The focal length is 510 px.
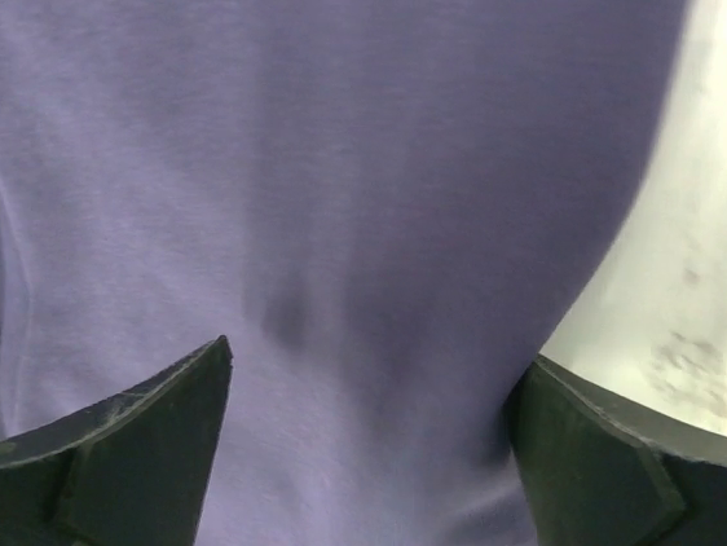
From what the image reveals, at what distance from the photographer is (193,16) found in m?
0.145

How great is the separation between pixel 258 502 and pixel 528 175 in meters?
0.148

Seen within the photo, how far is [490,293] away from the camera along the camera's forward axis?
0.447ft

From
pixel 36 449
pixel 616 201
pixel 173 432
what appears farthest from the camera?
pixel 616 201

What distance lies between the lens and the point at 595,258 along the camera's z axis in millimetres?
132

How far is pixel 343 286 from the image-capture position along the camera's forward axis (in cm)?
15.0

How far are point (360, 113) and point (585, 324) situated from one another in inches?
3.33

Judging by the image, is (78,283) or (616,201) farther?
(78,283)

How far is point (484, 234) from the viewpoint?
0.133 m

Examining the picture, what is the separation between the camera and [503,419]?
0.139m

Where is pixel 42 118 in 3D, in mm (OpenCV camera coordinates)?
(-111, -53, 175)

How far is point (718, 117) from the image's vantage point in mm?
117

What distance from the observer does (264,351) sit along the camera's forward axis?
16.9cm

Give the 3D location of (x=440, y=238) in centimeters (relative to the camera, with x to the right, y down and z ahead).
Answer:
(2.1, -0.9, 13.7)

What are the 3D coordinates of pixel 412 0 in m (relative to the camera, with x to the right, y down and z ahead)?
(0.012, -0.066, 0.123)

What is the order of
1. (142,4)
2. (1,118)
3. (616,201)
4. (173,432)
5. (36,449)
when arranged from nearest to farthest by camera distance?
(36,449) < (173,432) < (616,201) < (142,4) < (1,118)

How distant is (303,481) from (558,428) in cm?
10.4

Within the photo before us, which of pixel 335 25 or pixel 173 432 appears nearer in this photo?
pixel 173 432

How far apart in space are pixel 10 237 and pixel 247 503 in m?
0.140

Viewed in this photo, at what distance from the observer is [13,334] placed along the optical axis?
21.5 cm

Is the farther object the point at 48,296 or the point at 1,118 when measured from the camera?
the point at 48,296

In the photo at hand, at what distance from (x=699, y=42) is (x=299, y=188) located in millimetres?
105

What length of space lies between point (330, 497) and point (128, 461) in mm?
99
